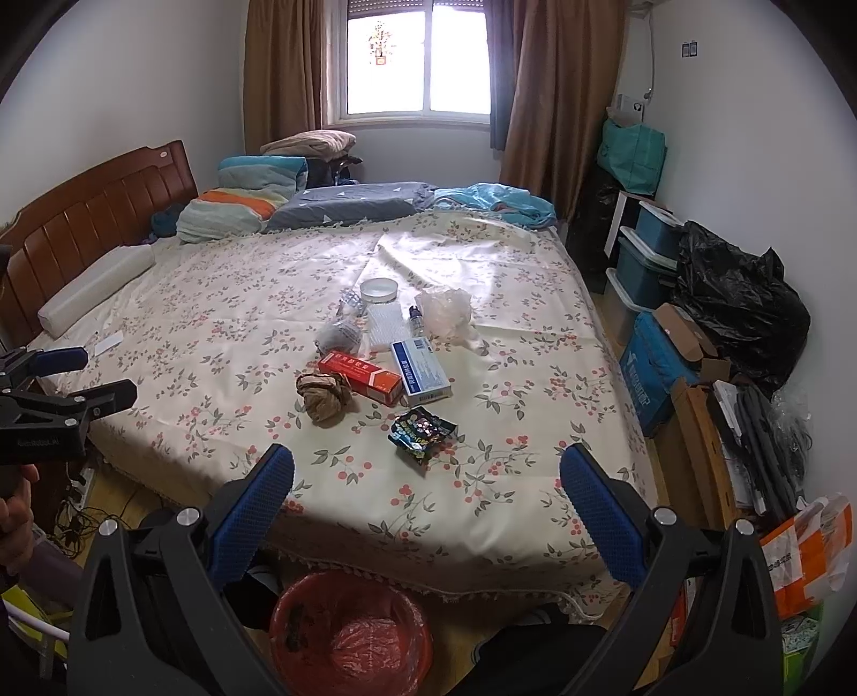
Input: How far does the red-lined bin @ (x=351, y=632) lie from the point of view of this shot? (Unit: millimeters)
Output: Approximately 597 millimeters
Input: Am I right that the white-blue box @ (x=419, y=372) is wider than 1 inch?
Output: Yes
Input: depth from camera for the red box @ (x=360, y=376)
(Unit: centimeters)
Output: Approximately 49.3 centimeters
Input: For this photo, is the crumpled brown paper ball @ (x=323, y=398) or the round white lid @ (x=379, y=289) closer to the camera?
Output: The crumpled brown paper ball
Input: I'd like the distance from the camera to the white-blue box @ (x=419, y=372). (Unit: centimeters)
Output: Approximately 51.1 centimeters
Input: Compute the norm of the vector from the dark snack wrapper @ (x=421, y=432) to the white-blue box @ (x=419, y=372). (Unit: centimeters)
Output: Approximately 11.1 centimeters
